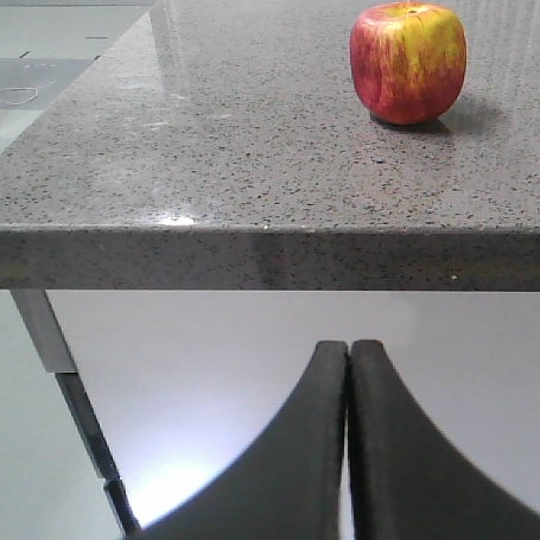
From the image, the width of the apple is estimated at seven centimetres.
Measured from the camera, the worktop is thirty-five centimetres away.
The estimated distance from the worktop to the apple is thirteen centimetres.
